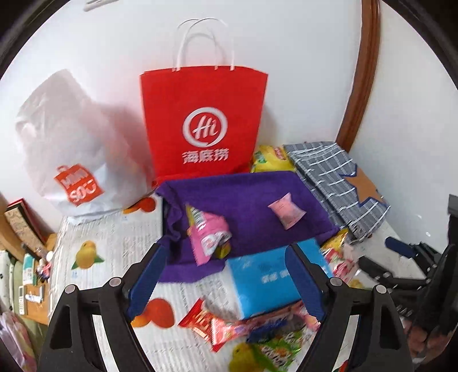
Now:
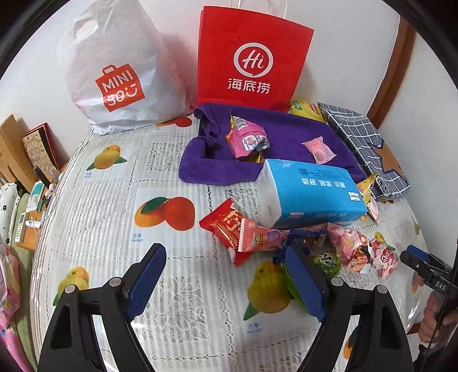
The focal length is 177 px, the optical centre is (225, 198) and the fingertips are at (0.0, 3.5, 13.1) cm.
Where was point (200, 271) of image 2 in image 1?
[187, 357]
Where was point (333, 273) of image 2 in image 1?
[293, 353]
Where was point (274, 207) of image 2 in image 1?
[238, 308]
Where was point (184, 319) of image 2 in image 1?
out of view
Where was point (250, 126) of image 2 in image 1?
[208, 221]
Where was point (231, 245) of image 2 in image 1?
[207, 340]
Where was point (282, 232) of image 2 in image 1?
[248, 324]
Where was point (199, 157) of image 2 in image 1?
[165, 263]
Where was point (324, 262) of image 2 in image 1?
[288, 341]
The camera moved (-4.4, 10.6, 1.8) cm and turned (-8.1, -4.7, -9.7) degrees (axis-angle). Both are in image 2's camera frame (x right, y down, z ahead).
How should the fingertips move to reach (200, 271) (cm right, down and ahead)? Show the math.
In image 1: (187, 357)
Lens distortion: too large to triangulate
Depth by eye ≈ 18.5 cm
Right of the camera ≈ -2.9 cm
Down from the camera ≈ 8.1 cm
From the fingertips = (right, down, depth) − fingertips = (-2.9, 8.1, 18.5) − (0.0, 3.5, 13.1) = (-2.9, 4.6, 5.4) cm
Would closing now pinch that exact spot? no
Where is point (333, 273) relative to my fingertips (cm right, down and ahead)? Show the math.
In image 1: (293, 353)
Lens distortion: too large to triangulate
Depth by eye ≈ 14.7 cm
Right of the camera ≈ 11.2 cm
Down from the camera ≈ 7.7 cm
From the fingertips = (right, down, depth) − fingertips = (11.2, 7.7, 14.7) − (0.0, 3.5, 13.1) = (11.2, 4.2, 1.6) cm
Would closing now pinch that exact spot? no
